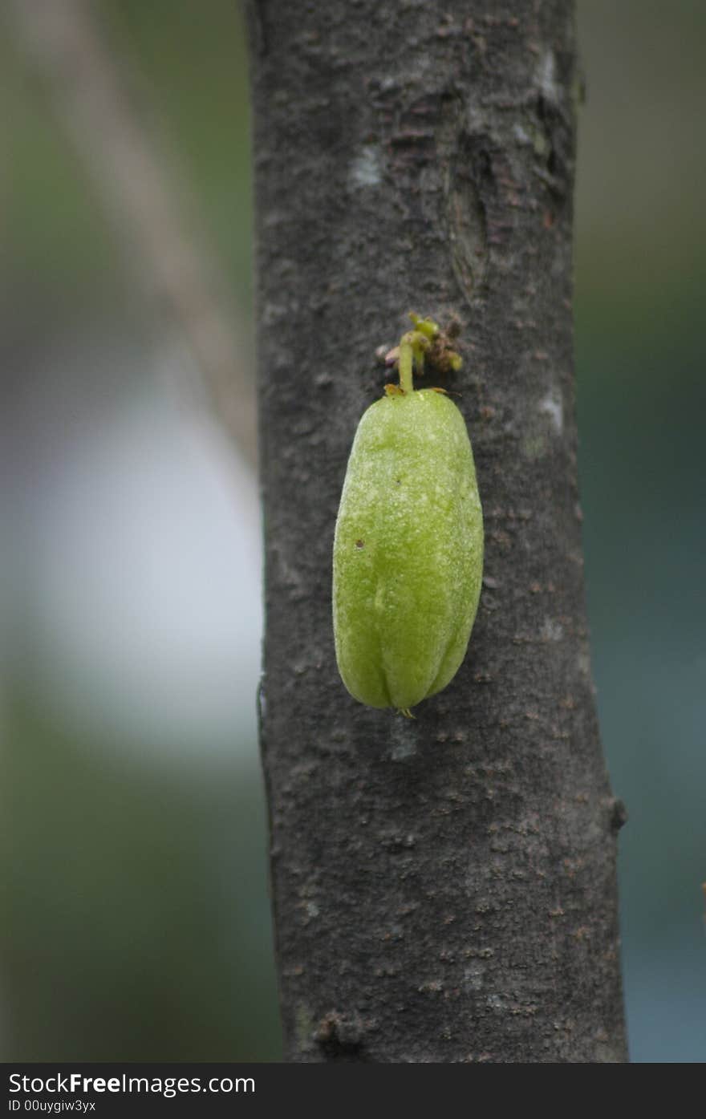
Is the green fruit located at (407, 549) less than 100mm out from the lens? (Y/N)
N

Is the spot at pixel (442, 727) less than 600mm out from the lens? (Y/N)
Y

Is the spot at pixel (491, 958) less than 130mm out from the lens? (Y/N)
N

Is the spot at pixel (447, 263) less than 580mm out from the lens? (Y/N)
Y

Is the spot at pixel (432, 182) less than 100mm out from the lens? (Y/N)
N

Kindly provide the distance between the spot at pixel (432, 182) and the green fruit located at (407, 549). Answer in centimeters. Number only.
7.9

